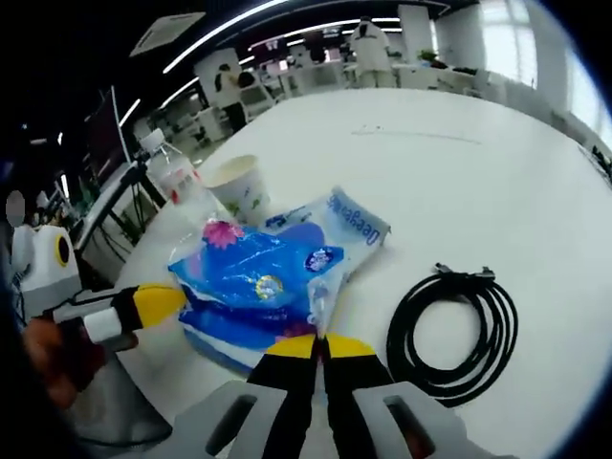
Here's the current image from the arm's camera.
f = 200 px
(1) Along the viewing direction, how far away is point (153, 229)?
Solution: Approximately 36.5 centimetres
(2) Now find how far the paper cup @ (236, 185) is from point (392, 125).
Solution: Approximately 38.9 centimetres
